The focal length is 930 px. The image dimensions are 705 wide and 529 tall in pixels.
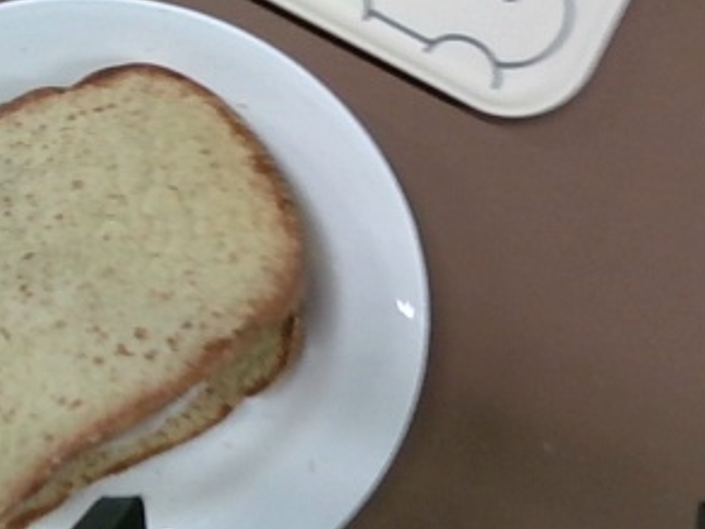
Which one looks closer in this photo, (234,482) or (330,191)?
(330,191)

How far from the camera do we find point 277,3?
34.8 centimetres

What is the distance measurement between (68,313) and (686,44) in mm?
251

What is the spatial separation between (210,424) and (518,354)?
0.123 m

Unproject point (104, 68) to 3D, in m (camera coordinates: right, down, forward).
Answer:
(-0.086, -0.069, 0.336)

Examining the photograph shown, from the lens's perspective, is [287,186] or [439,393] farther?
[439,393]

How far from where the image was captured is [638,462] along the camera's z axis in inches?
15.45

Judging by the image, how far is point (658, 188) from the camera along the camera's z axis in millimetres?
369

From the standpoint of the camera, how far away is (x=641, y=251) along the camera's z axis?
0.374m

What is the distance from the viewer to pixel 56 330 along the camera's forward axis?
314 millimetres

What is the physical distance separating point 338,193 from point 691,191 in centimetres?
14.6

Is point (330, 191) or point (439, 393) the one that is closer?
point (330, 191)

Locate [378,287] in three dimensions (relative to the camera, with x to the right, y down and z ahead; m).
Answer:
(0.011, 0.008, 0.354)

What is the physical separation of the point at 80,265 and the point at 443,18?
158 mm

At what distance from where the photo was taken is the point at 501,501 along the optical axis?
0.395 m

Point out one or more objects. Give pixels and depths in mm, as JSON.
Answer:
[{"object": "bread", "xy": [44, 292], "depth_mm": 316}, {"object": "plate", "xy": [342, 400], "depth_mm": 366}]

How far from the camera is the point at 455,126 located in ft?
1.193

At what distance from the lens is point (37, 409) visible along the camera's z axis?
311mm
